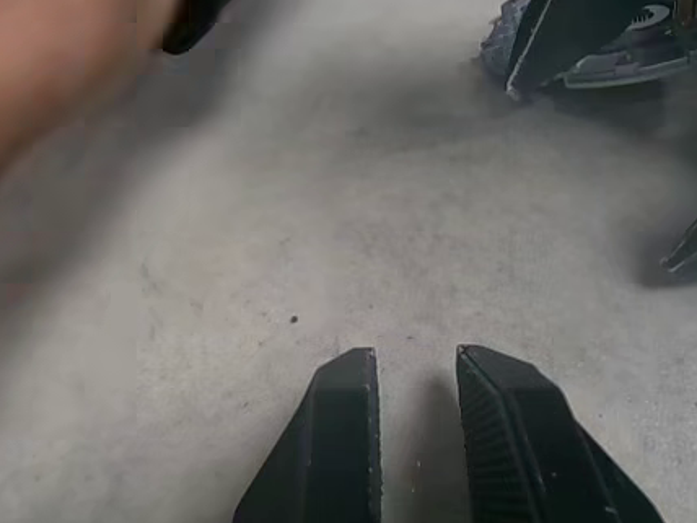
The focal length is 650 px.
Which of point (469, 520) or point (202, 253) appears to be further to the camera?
point (202, 253)

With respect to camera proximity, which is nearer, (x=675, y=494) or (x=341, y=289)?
(x=675, y=494)

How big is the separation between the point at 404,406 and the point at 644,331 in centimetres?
4.8

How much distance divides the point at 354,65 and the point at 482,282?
10.4 centimetres

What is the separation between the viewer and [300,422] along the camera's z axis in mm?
80

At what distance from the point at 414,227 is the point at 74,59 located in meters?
0.08

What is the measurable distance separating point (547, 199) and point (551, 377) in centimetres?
5.3

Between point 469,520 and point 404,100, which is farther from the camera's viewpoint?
point 404,100

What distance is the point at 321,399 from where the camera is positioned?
0.273 feet

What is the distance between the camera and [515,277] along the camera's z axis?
131 mm

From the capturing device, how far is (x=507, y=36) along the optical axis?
0.646 feet

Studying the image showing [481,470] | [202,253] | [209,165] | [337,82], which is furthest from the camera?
[337,82]

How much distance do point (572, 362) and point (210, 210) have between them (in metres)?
0.09

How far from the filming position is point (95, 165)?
0.553 ft

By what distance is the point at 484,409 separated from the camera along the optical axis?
0.275ft

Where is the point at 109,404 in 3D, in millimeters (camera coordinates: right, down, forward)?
(-41, 25, 110)

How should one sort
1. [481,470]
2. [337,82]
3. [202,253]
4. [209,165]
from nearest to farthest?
[481,470]
[202,253]
[209,165]
[337,82]

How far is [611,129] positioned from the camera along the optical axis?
173 millimetres

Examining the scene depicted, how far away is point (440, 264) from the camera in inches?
5.30

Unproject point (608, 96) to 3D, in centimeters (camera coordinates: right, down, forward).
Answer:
(7.4, -4.7, 18.6)

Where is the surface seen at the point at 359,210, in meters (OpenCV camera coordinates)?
(0.003, -0.012, 0.149)

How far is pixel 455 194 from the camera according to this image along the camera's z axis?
15.3cm

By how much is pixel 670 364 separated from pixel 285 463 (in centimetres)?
7.6
